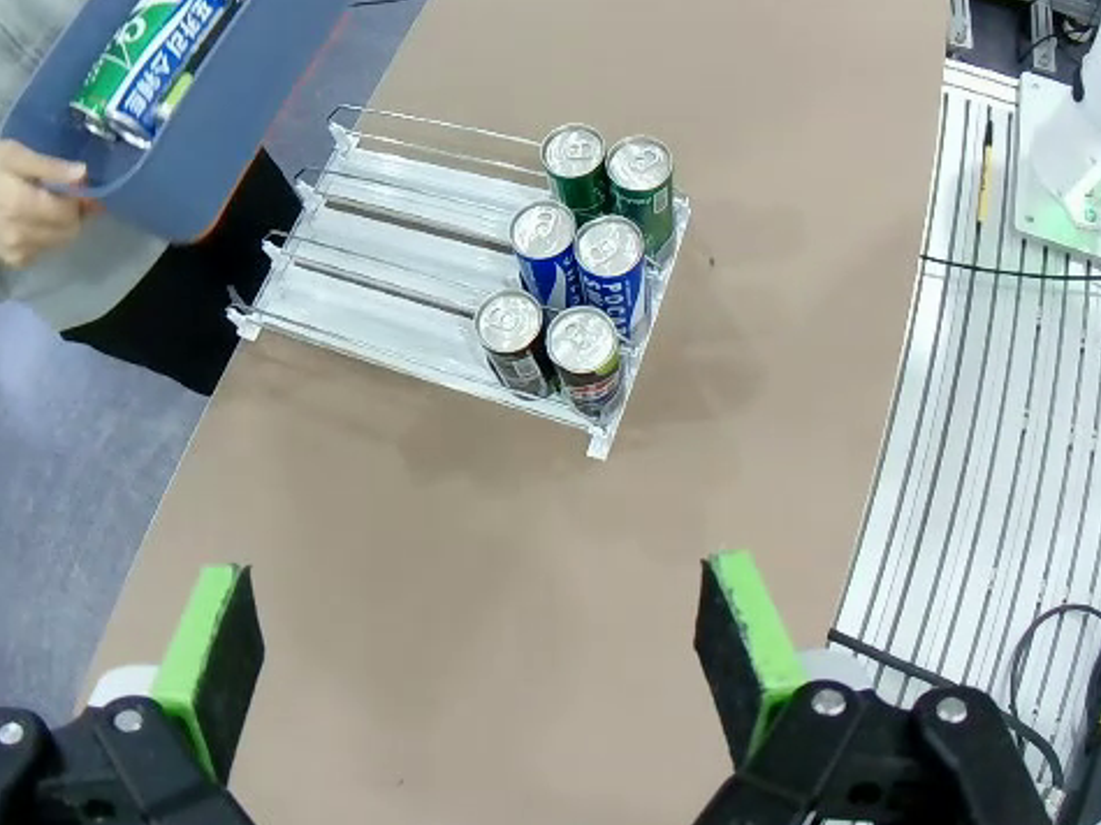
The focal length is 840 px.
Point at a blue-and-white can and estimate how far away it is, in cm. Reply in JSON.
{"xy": [608, 249], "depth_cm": 60.2}
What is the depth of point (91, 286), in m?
0.836
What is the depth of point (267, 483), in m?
0.734
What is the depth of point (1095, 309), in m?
0.760
